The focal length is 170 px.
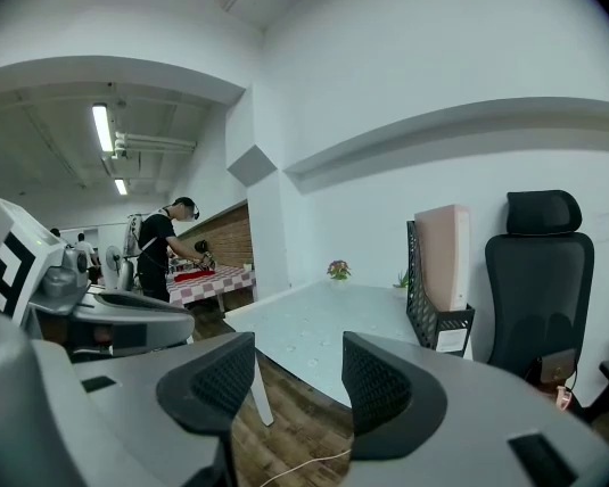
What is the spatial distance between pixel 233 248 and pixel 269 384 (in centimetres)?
151.8

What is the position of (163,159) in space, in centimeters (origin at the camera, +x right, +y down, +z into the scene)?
(-318.7, -194.6, 300.9)

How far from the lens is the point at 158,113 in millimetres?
1834

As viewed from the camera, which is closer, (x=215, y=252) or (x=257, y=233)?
(x=257, y=233)

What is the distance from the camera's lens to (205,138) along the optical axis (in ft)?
6.995

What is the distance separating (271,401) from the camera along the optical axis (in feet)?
2.868

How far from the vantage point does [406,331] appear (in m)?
0.423

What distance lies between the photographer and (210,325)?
201.5 centimetres

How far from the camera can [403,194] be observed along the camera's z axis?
741 mm

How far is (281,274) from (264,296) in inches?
12.36

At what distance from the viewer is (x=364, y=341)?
0.292ft

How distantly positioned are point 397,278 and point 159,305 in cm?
90.1

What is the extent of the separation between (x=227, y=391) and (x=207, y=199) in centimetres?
253.3

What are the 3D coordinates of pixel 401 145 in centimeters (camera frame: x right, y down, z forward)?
(46.7, -47.4, 71.1)

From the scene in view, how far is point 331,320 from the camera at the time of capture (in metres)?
0.555

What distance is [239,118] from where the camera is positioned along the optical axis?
1019mm

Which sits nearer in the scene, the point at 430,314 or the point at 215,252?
the point at 430,314

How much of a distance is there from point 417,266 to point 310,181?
33.88 inches

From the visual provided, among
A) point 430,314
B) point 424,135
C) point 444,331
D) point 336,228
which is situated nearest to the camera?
point 444,331

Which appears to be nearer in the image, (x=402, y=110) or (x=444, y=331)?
(x=444, y=331)

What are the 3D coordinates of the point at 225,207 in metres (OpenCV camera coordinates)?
(-0.857, -0.398, 1.758)

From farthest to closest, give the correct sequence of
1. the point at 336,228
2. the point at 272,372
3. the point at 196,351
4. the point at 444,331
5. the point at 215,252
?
the point at 215,252, the point at 272,372, the point at 336,228, the point at 444,331, the point at 196,351

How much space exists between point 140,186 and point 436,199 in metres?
6.573
